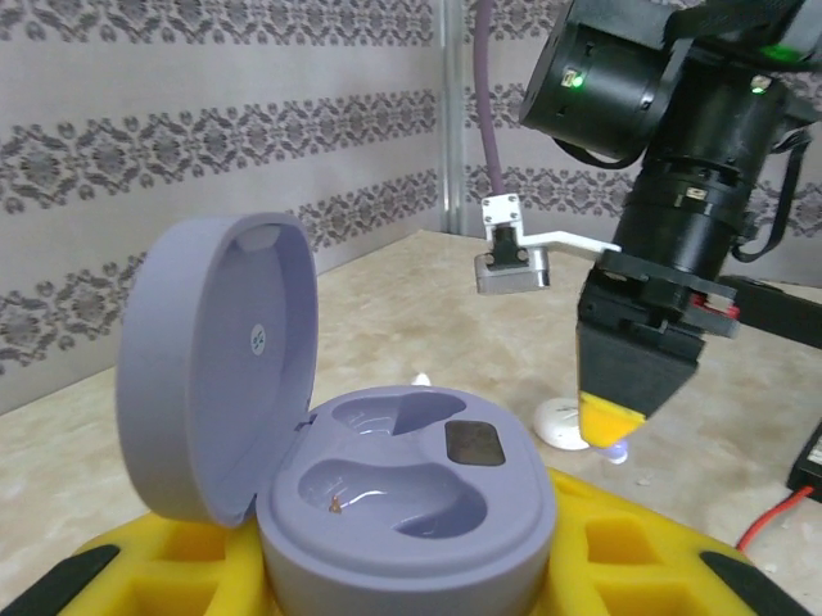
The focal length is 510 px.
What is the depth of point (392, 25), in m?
0.76
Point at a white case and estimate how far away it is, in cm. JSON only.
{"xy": [561, 425], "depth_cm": 36.6}
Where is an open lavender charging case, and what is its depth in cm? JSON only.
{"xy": [410, 496], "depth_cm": 7.3}
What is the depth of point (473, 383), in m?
0.46
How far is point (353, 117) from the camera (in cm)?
73.6
